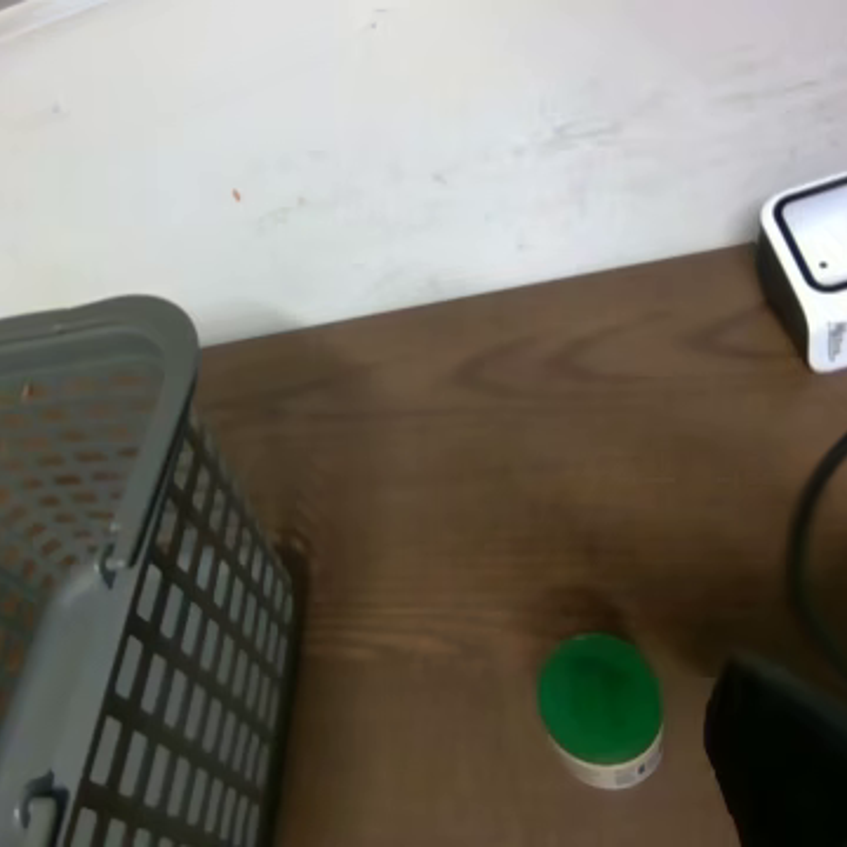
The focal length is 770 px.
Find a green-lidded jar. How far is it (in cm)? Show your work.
Position in the image: (598, 683)
Endpoints: (539, 711), (659, 711)
Size in the image = 659 - 539 = 120 px
True size ≈ 6.3 cm
Distance from the camera = focal length * true size / size in the image = 770 * 6.3 / 120 = 40.4 cm
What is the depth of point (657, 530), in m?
0.539
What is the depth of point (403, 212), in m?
0.670
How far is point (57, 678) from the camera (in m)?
0.616
